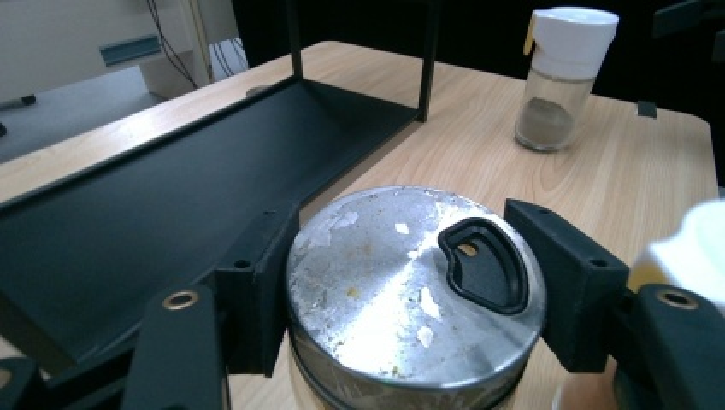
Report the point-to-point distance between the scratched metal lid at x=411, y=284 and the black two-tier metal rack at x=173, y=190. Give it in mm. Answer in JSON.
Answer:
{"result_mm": 338}
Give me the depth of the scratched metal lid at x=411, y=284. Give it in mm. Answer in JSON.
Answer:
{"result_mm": 75}
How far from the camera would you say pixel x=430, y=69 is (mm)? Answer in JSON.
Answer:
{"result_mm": 481}
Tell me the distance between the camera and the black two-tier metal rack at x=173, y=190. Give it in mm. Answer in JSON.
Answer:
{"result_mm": 353}
